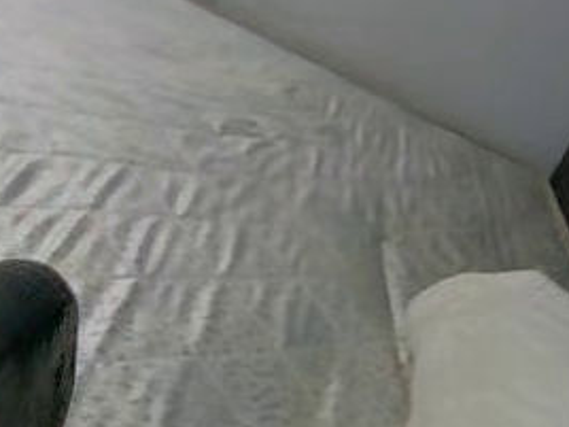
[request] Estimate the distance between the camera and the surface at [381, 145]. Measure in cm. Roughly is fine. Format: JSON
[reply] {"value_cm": 132}
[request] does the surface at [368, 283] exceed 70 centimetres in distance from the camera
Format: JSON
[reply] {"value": true}
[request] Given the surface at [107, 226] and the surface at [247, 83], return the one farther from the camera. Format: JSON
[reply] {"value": "surface at [247, 83]"}
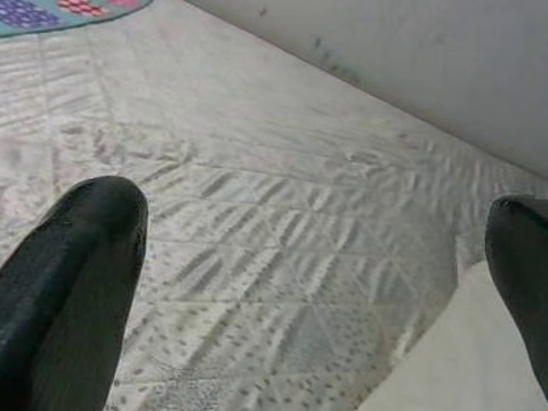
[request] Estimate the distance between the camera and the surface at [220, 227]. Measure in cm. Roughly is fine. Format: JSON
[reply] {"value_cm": 72}
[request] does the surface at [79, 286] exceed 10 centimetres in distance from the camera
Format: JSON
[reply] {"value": false}
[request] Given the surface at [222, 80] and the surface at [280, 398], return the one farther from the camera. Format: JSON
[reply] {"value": "surface at [222, 80]"}
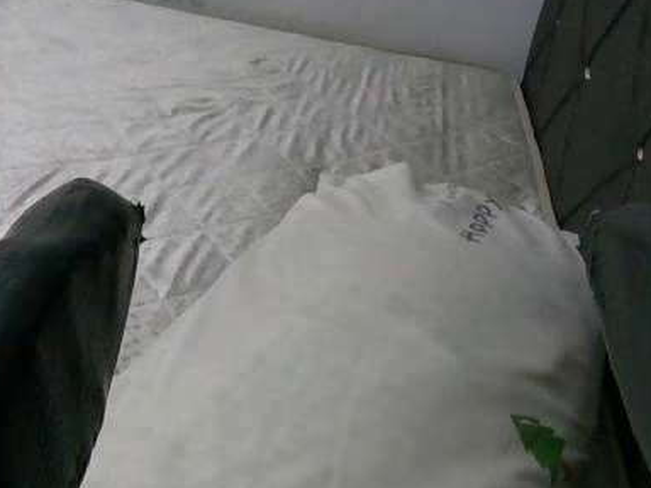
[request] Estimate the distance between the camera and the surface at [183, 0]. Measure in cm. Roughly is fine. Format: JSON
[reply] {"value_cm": 139}
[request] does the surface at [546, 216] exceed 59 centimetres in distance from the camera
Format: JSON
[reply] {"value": true}
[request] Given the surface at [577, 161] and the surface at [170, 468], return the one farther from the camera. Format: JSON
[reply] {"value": "surface at [577, 161]"}
